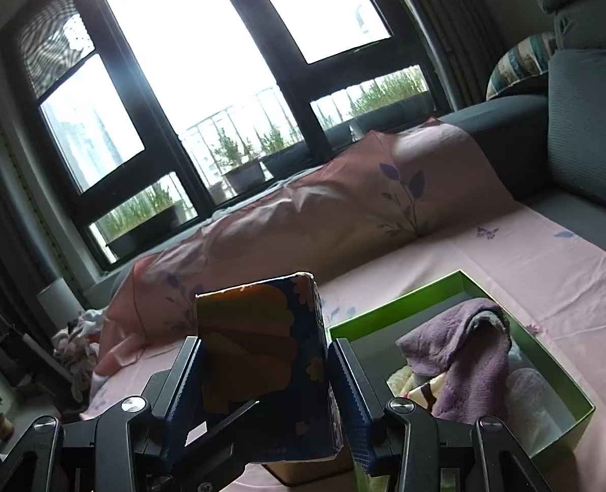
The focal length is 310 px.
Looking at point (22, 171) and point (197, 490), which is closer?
point (197, 490)

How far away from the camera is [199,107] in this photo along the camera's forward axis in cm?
126.9

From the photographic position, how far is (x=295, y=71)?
119.2 centimetres

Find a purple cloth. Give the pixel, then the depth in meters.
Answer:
(463, 354), 0.217 meters

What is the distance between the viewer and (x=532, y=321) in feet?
1.08

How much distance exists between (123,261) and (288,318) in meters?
1.59

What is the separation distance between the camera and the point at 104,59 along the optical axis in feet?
3.44

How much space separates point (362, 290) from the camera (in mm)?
576

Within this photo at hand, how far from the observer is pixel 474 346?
0.688ft

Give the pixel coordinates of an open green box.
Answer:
[575, 400]

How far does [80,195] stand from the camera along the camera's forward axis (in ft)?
4.18

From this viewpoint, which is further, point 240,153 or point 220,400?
point 240,153

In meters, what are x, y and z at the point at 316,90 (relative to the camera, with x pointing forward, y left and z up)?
(1.234, -0.073, 0.666)

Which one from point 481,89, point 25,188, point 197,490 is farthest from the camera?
point 25,188

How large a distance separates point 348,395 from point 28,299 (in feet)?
5.83

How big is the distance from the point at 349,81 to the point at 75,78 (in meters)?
1.31

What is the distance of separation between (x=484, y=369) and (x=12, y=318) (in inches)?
78.51

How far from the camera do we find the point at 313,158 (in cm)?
135.4

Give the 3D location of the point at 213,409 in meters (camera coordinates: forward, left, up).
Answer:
(0.106, 0.033, -0.063)
